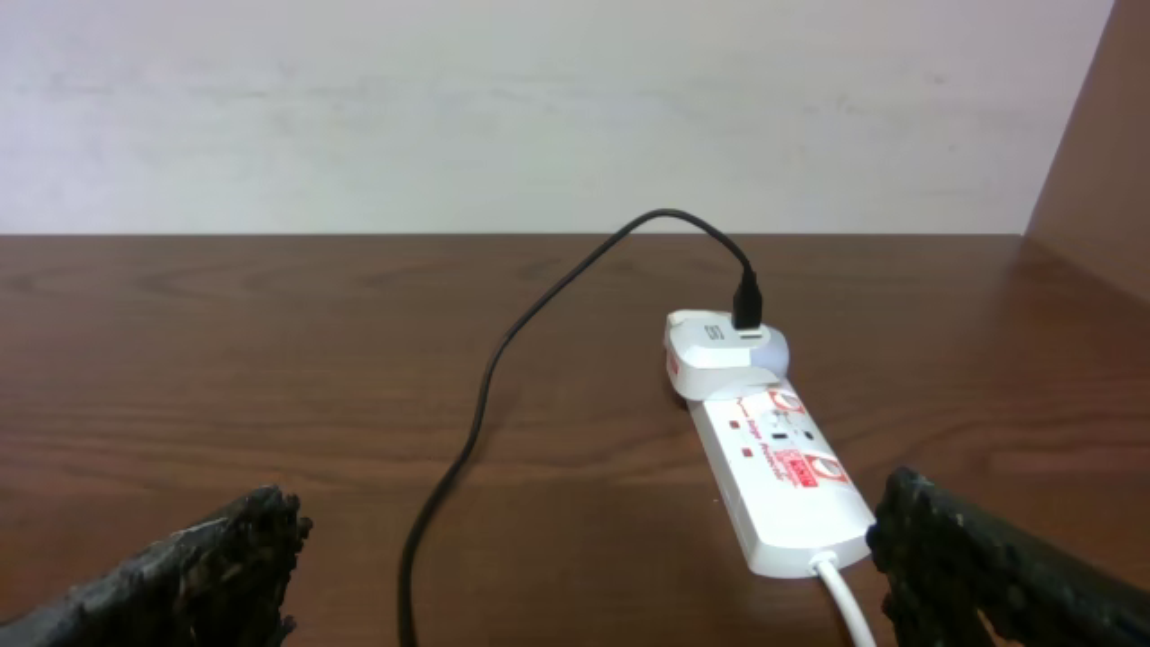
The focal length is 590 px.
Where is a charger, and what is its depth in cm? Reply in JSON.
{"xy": [538, 308], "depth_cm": 46.0}
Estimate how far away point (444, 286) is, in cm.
51.4
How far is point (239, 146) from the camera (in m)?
0.557
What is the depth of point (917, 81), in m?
0.573
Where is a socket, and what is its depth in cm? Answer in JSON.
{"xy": [773, 469], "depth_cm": 29.5}
